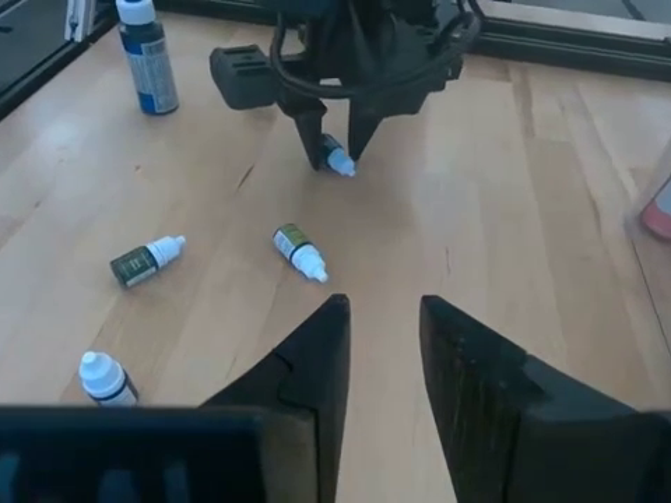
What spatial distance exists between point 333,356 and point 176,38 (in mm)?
545

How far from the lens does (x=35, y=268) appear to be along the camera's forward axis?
0.956 feet

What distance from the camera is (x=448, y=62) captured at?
0.262m

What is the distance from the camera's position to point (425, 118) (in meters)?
0.438

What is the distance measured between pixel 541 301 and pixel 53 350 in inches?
11.85

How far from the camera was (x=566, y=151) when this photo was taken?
1.360 ft

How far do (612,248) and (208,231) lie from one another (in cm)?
30.0

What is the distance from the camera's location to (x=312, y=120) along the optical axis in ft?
1.114

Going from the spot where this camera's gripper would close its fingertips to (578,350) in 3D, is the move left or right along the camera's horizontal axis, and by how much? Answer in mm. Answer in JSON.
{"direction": "right", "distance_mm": 138}

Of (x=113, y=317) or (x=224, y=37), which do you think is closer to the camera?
(x=113, y=317)

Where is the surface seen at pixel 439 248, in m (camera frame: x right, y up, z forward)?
(0.075, 0.003, 0.325)

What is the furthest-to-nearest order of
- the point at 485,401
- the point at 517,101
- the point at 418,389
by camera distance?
the point at 517,101 > the point at 418,389 > the point at 485,401

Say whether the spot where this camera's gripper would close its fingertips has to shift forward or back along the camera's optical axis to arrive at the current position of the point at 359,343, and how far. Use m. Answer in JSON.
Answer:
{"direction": "forward", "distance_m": 0.162}

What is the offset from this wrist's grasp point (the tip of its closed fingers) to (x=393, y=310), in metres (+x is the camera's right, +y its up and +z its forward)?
(0.025, -0.019, 0.178)

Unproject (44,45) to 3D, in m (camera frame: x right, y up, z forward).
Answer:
(-0.310, 0.220, 0.480)

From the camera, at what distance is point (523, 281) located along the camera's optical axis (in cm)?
30.9

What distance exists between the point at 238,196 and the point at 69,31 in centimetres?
33.0

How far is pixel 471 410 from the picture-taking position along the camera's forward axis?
7.6 centimetres

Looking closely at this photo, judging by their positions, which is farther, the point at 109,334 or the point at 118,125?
the point at 118,125

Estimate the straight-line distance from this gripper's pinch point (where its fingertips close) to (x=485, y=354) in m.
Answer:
0.036

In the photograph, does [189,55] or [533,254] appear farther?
[189,55]

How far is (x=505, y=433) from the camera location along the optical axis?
0.215 feet

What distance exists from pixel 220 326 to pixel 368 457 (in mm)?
114

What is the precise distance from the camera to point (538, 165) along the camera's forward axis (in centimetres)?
39.7

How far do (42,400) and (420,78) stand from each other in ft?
0.900

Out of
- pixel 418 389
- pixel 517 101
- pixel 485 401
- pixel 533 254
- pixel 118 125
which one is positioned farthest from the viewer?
pixel 517 101

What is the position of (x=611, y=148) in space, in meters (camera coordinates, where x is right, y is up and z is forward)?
(0.263, 0.098, 0.422)
